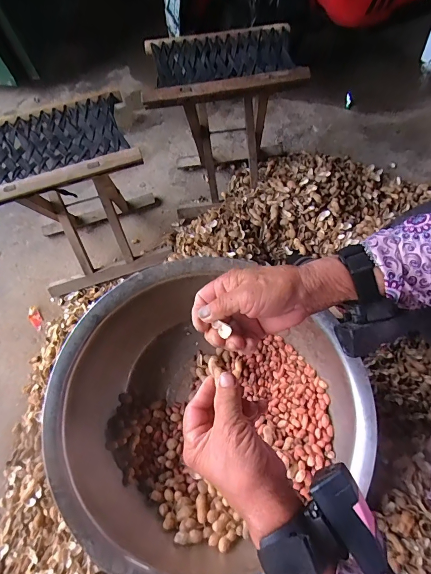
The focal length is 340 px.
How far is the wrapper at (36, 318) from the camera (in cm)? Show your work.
Edge pixels: (30, 307), (41, 328)
True size ≈ 5.9 cm
Size in pixels = √((41 − 30)² + (328 − 307)²) = 24 px
Depth = focal length × true size / size in pixels = 340 × 5.9 / 24 = 83.6 cm
